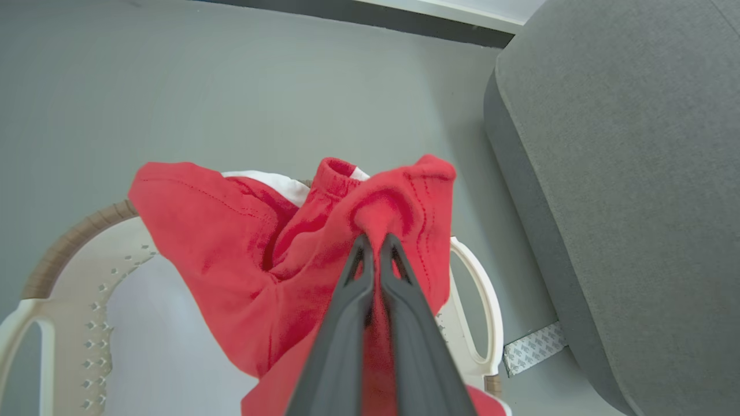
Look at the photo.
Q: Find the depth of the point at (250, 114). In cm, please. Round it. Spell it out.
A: Thirty-nine centimetres.
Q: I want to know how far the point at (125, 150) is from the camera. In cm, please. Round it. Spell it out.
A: Thirty-two centimetres.
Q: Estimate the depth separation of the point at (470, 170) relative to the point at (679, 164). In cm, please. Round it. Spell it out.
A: Twenty-six centimetres.
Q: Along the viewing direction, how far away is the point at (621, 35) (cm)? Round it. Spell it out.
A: Twenty-seven centimetres.
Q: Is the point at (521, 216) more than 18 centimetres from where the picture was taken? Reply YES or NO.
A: YES.
